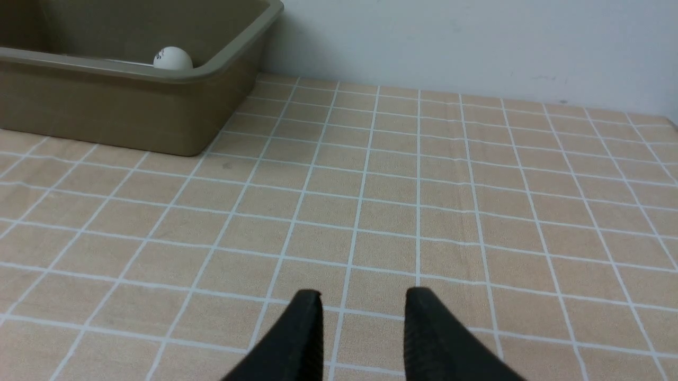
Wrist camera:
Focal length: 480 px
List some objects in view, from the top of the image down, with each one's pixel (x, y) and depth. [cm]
- white round object: [169, 57]; 50.4 cm
- brown plastic bin: [58, 79]; 37.3 cm

